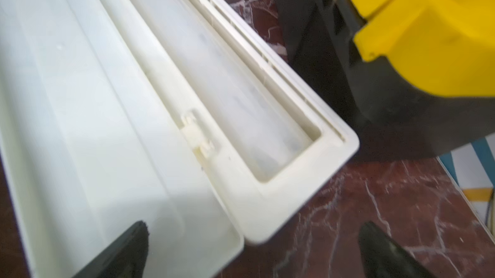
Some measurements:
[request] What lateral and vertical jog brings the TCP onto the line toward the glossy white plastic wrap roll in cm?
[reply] 1.0 to the right; 1.0 up
